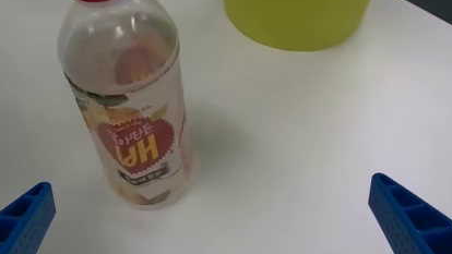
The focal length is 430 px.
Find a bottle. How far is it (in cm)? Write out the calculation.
Pixel: (122, 61)
Endpoints: (65, 74), (178, 62)
Apparent size = sqrt((178 - 65)^2 + (74 - 62)^2) = 114 px
Actual size ≈ 6.2 cm
Distance from the camera = focal length * actual size / apparent size = 430 * 6.2 / 114 = 23.4 cm
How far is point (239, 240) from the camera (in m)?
0.32
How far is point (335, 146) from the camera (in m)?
0.37
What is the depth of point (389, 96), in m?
0.40
